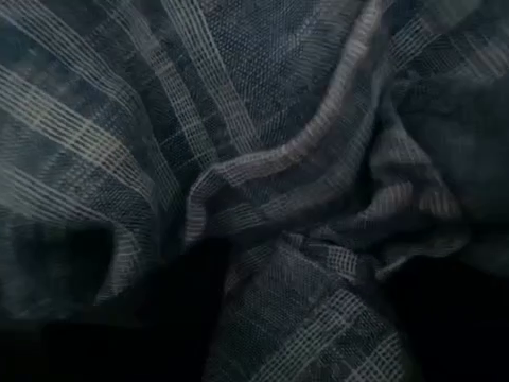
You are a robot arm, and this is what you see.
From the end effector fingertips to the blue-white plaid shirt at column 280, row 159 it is 3.5 cm.
